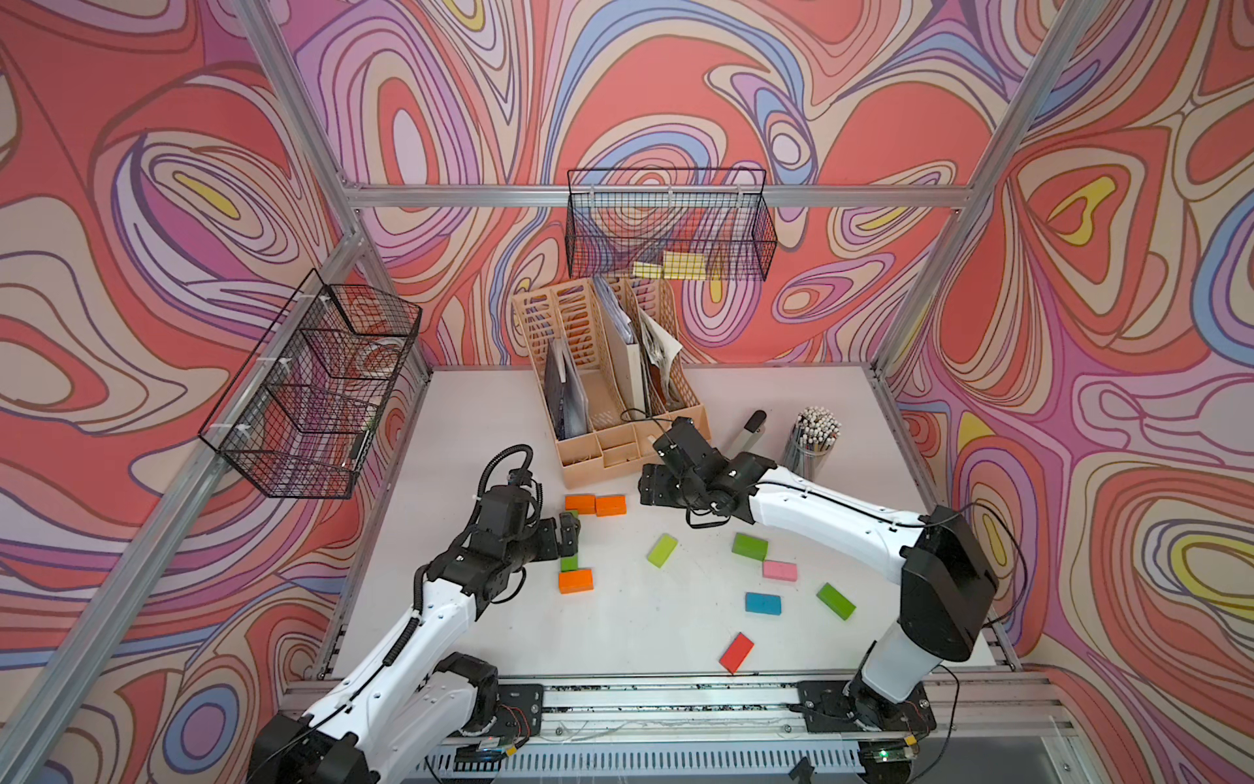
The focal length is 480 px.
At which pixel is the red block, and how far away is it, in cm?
(739, 649), 80.3 cm
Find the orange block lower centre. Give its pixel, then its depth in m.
(578, 581), 0.890 m
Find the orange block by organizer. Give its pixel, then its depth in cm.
(584, 504), 96.3 cm
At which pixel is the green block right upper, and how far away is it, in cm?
(745, 544), 90.5 cm
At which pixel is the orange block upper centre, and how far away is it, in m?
(610, 506), 0.968 m
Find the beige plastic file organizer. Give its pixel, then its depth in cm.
(599, 362), 119.2 cm
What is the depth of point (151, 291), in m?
0.558
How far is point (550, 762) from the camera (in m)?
0.711
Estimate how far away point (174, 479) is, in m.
0.586
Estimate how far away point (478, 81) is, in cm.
79.2
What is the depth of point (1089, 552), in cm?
69.8
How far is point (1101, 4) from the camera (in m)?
0.685
